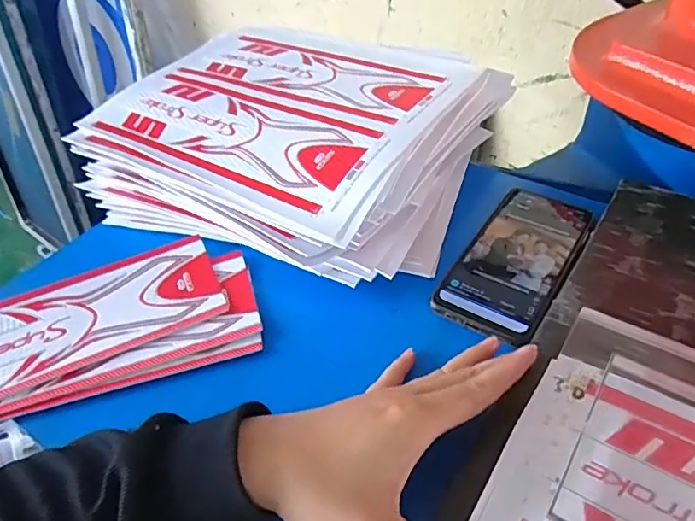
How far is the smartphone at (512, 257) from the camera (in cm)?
40.6
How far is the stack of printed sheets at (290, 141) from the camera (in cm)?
51.1
